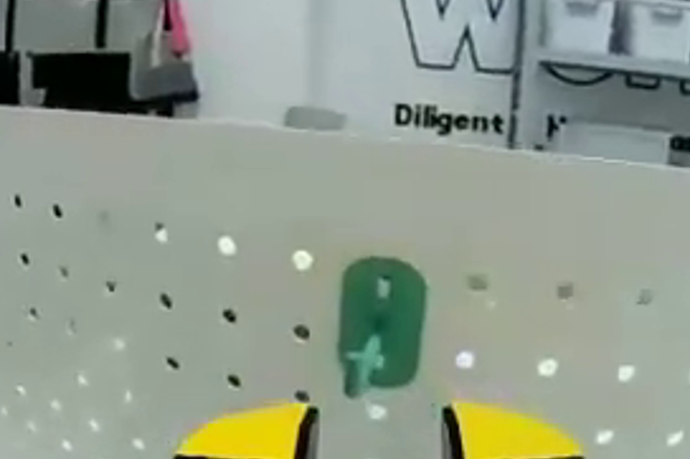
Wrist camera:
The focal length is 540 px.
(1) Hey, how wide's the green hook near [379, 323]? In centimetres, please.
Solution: Approx. 2.7 centimetres.
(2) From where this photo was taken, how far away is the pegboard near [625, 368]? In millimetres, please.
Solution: Approx. 143 millimetres.
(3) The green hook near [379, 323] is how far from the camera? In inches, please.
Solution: Approx. 6.2 inches.
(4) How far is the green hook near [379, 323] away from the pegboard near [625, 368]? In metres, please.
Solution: Approx. 0.078 metres.
